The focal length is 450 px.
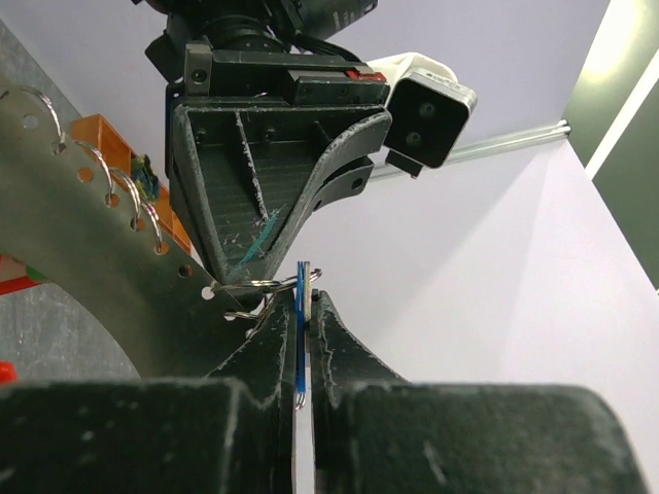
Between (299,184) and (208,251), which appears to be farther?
(299,184)

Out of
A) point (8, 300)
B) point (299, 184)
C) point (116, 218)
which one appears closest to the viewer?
point (116, 218)

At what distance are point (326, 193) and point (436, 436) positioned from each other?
7.39 inches

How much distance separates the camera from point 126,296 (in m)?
0.13

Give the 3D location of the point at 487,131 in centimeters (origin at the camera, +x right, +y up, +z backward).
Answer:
(35.7, 26.3, -102.6)

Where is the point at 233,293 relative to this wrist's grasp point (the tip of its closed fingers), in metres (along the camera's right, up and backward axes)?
(-0.023, 0.002, 0.005)

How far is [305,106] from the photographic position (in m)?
0.20

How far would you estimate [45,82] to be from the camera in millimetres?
630

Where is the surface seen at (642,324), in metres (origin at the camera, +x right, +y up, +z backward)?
(0.565, -0.141, -0.826)

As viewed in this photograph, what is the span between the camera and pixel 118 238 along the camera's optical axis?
0.12 meters

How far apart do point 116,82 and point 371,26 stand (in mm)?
445

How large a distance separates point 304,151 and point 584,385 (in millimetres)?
799

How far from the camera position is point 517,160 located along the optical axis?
1037 millimetres

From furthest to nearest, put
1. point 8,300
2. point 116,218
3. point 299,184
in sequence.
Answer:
point 8,300
point 299,184
point 116,218

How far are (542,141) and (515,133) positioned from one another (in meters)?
0.06

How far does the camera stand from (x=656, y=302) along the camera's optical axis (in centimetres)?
84.1

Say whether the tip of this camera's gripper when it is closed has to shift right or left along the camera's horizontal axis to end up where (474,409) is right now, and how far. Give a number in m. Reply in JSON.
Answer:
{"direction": "right", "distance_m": 0.019}

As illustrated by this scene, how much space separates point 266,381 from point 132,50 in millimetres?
779

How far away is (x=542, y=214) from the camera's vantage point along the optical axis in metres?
0.96

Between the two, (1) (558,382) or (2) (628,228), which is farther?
(2) (628,228)

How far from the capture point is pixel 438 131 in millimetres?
238

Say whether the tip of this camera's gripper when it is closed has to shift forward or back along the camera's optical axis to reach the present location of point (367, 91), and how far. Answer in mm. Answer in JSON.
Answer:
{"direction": "forward", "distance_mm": 57}

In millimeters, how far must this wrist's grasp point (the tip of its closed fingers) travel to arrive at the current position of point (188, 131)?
76

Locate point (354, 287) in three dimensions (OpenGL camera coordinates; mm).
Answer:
(51, -85, -938)

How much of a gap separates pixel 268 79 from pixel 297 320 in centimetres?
12.1

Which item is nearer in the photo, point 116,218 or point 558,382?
point 116,218

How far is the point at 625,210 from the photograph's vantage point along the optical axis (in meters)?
2.68
